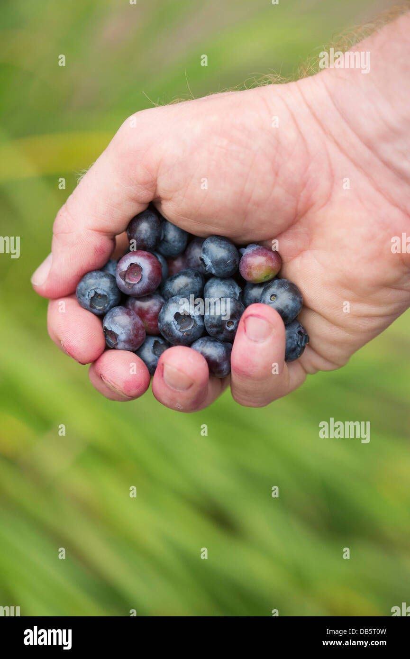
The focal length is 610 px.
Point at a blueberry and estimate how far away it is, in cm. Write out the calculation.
Pixel: (179, 323)
Opposite edges: (163, 305), (195, 340)
Size in the image = sqrt((195 - 163)**2 + (340 - 305)**2) = 47 px
True size ~ 1.6 cm
Distance = focal length * true size / size in the image = 610 * 1.6 / 47 = 20.8 cm
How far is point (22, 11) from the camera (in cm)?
30.5
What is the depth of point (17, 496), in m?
0.269
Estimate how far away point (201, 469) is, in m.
0.273
